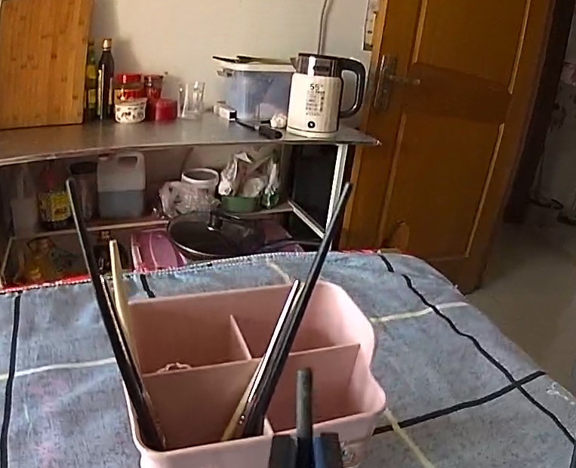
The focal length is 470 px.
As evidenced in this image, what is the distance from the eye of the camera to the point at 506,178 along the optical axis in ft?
6.068

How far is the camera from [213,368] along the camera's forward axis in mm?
253

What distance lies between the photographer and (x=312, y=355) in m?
0.277

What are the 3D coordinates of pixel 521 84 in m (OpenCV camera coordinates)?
(0.917, -0.647, 1.647)

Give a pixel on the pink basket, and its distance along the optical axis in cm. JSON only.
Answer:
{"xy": [187, 451], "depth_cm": 21.1}

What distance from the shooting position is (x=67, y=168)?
4.397 feet

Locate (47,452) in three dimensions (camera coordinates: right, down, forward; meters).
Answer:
(-0.193, 0.162, 0.301)

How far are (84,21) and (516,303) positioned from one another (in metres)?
2.181

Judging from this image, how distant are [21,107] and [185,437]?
138.0 centimetres

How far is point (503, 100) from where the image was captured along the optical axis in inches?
64.95

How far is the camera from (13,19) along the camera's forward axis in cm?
116.7

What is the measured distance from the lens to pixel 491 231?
6.423 ft

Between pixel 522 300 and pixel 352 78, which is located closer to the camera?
pixel 352 78

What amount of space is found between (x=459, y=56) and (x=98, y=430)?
1.588 meters

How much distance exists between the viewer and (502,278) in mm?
2294

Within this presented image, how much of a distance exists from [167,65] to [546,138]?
9.445ft

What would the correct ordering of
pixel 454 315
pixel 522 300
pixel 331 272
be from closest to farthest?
1. pixel 454 315
2. pixel 331 272
3. pixel 522 300

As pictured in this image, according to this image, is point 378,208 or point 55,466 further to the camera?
point 378,208
